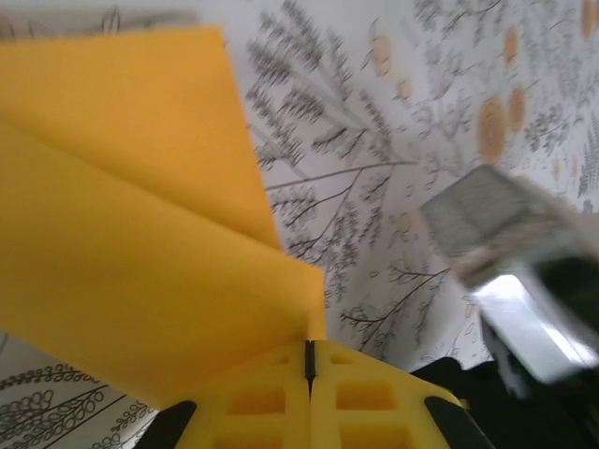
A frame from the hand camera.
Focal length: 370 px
* **nearer of the part-folded paper plane located at (x=131, y=224) and pixel (x=363, y=133):** part-folded paper plane located at (x=131, y=224)
* **pixel (x=109, y=122) depth (from camera) (millimeters):** 75
* **pixel (x=76, y=97) range from camera (millimeters):** 71
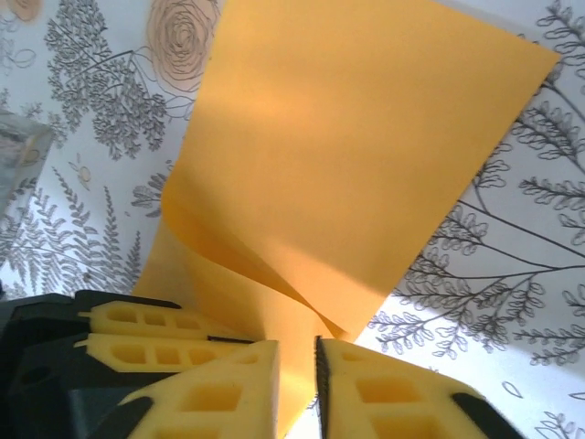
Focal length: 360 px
* **nearer of the sheet located at (x=347, y=137) and pixel (x=335, y=415):** pixel (x=335, y=415)
* **pixel (x=532, y=117) depth (from camera) (millimeters):** 84
* **pixel (x=34, y=105) range from camera (millimeters):** 184
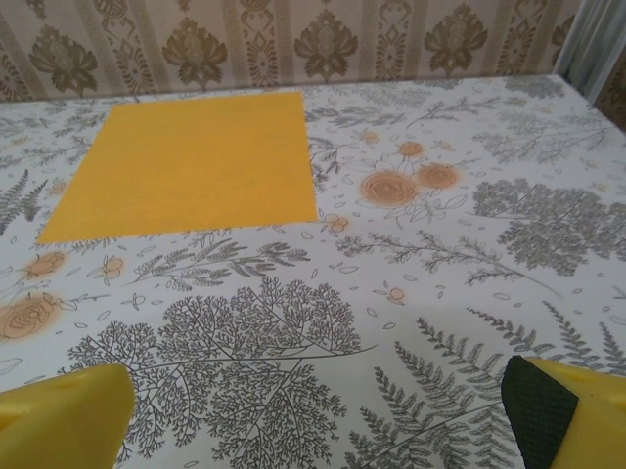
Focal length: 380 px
* **nearer of the wallpapered back wall located at (x=323, y=44) and the sheet located at (x=191, y=164):** sheet
* **pixel (x=95, y=144) depth (from camera) (millimeters):** 335
* **pixel (x=256, y=298) range from camera (millimeters):** 221
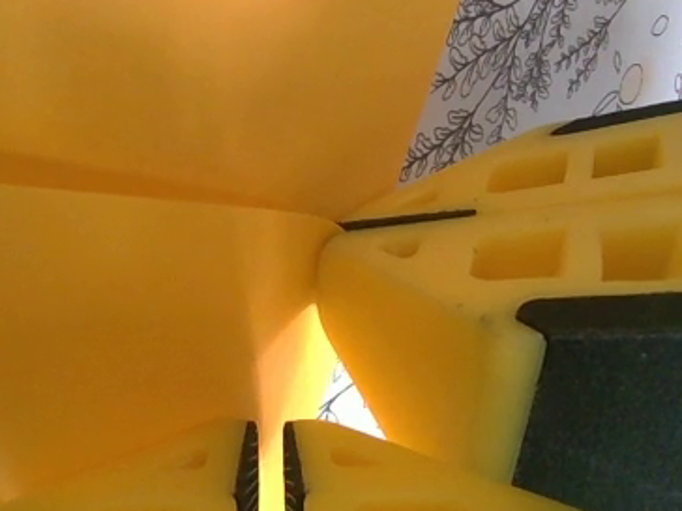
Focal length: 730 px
* **nearer of the sheet located at (x=64, y=15) and pixel (x=266, y=315):** sheet located at (x=64, y=15)
* **pixel (x=53, y=423) depth (from camera) (millimeters):** 85
* **pixel (x=529, y=122) range from camera (millimeters):** 135
